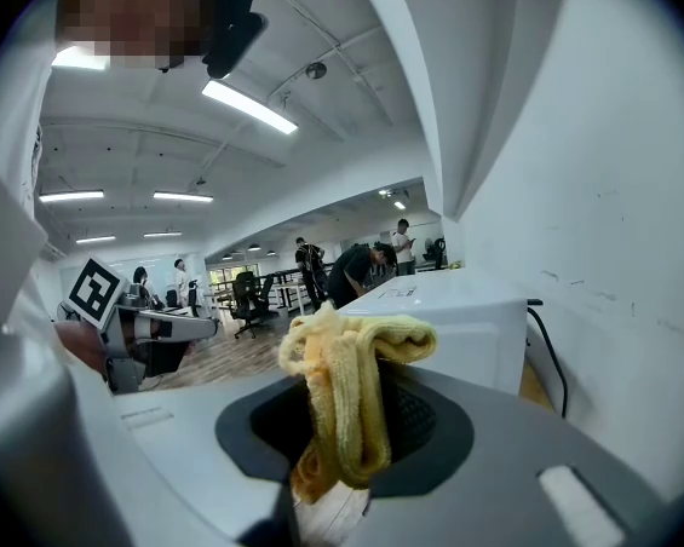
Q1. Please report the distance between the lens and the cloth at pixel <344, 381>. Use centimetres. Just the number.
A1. 7.5

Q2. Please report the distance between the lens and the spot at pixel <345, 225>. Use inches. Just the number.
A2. 187.9

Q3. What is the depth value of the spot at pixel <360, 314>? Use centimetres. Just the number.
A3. 29.5

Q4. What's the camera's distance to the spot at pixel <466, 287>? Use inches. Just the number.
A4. 12.0

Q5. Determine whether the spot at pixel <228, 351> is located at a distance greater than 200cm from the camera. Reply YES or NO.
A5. YES

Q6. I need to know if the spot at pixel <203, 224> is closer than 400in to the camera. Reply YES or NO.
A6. YES

